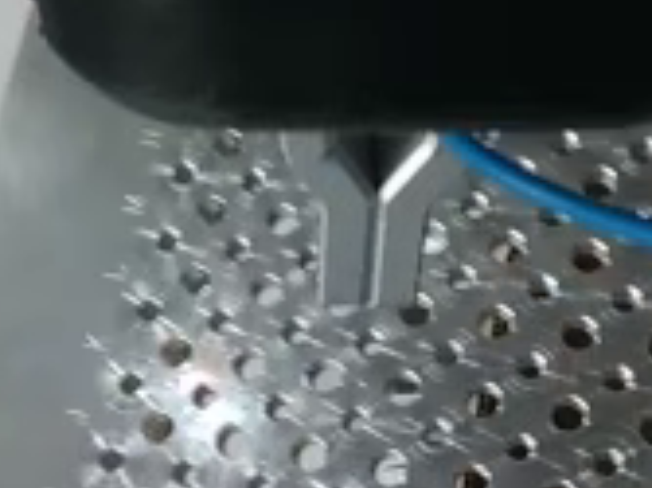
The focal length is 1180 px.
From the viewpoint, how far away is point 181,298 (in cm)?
31.3

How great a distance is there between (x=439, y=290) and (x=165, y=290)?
7.2 cm

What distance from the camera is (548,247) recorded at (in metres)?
0.300

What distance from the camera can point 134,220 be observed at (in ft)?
1.060

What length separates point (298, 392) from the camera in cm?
30.0

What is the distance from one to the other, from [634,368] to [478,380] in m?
0.037

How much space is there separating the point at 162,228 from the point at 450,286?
0.080 meters

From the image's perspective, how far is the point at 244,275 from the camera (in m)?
0.312

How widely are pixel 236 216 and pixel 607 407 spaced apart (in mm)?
107

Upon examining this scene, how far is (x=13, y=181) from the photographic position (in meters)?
0.334

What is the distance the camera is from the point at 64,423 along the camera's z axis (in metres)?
0.307

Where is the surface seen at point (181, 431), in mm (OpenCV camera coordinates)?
(-37, 47, 301)

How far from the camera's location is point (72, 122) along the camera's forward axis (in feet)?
1.107

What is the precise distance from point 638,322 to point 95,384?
138mm

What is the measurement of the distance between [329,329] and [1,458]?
91mm

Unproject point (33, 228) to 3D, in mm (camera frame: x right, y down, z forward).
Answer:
(-82, -4, 328)

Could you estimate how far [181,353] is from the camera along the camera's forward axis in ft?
1.013

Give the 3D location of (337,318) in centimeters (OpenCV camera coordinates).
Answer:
(0.3, 1.9, 30.4)
